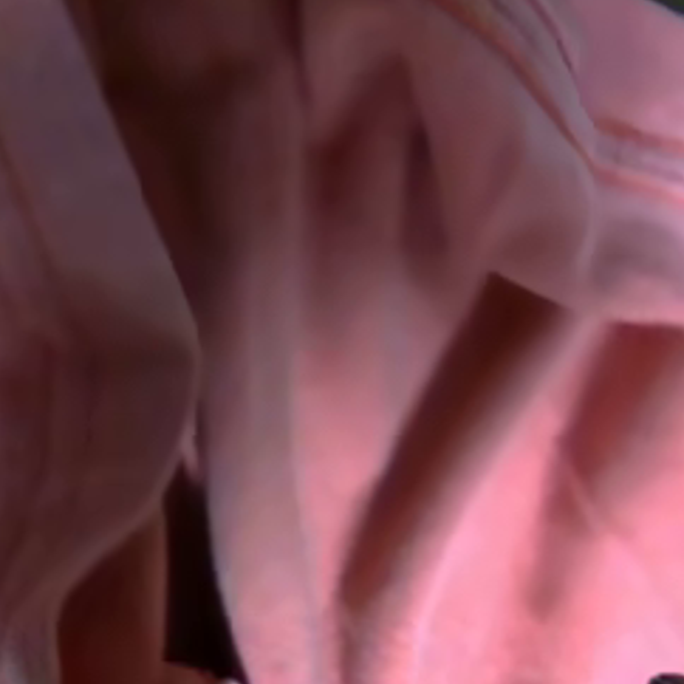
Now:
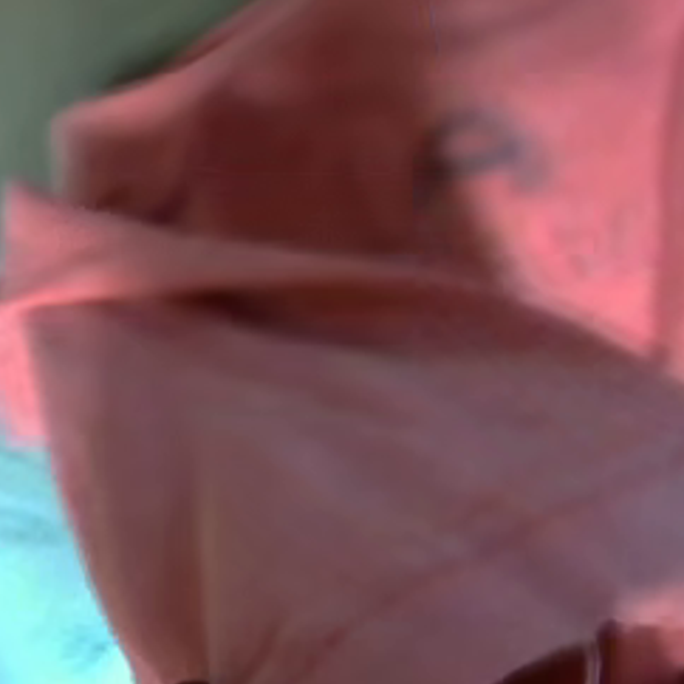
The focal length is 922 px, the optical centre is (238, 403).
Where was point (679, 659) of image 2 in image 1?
out of view
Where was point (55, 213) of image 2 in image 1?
out of view
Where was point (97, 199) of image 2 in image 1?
out of view
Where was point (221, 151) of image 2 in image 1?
out of view
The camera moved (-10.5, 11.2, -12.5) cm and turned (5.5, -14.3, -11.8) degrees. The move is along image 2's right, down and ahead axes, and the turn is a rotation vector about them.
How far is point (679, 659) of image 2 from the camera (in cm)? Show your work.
Same point in image 1: out of view, so can't triangulate
Estimated depth: about 27.6 cm
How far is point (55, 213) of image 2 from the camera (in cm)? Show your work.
Same point in image 1: out of view, so can't triangulate
Estimated depth: about 25.4 cm
